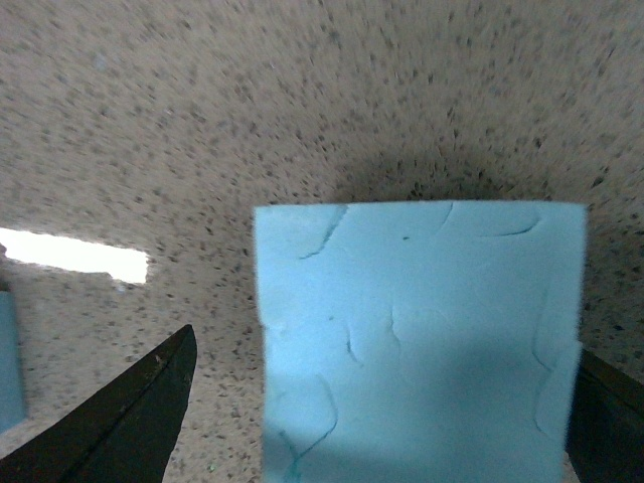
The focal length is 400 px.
Q: How far away from the viewer does the surface at (330,270) sit?
A: 7.1 centimetres
Q: what's the real distance the surface at (509,88) to the surface at (21,352)
A: 20.9 centimetres
Q: Tell me the distance between the camera and the surface at (242,278).
A: 14.0 centimetres
